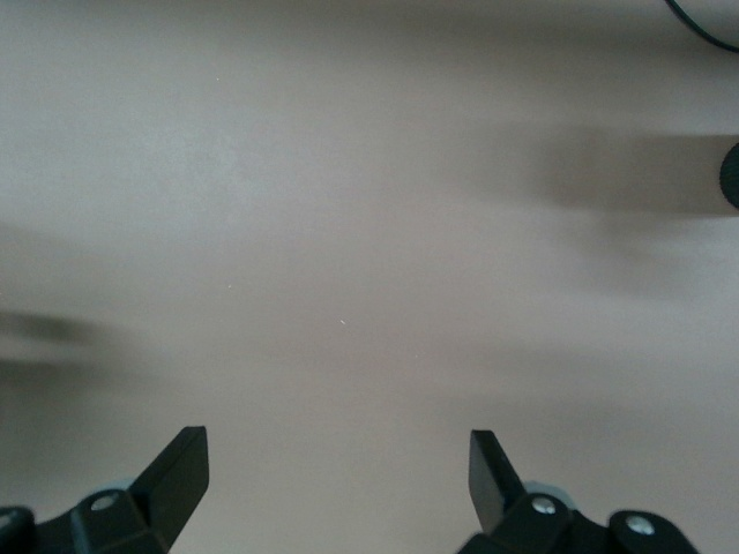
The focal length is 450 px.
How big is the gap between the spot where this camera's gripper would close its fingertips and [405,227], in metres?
0.41

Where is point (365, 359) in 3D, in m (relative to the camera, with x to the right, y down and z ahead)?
(-0.009, 0.102, 0.563)

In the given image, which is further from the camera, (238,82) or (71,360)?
(71,360)

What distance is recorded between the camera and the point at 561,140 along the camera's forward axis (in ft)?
1.74

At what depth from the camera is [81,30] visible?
0.54 m

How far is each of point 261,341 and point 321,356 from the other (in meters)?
0.08

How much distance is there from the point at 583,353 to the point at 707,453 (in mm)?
202

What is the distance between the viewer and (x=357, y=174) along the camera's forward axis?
54.4 cm

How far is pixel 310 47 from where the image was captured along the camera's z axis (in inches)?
21.02

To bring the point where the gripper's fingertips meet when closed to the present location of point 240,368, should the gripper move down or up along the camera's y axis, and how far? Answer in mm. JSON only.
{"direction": "down", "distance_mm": 55}

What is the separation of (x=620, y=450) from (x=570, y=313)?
0.19m

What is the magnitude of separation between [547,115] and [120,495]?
55.9 cm

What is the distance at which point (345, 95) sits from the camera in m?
0.54

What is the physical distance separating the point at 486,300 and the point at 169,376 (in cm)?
41.6

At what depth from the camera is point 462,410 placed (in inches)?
22.17

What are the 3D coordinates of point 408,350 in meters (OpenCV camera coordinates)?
(0.045, 0.089, 0.560)

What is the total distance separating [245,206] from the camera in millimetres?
553

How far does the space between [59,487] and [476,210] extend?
25.89 inches

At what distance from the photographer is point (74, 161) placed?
0.56 m

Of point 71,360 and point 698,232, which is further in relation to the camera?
point 71,360

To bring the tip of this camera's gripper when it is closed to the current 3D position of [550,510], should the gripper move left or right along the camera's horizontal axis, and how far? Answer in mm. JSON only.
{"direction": "right", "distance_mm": 52}

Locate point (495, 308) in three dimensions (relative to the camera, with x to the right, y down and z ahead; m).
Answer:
(0.152, 0.037, 0.551)

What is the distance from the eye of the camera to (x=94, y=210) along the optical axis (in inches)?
22.07

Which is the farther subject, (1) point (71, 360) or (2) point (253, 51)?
(1) point (71, 360)

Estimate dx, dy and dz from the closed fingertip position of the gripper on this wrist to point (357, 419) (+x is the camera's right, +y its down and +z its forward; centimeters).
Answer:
(-0.8, 12.0, 40.6)
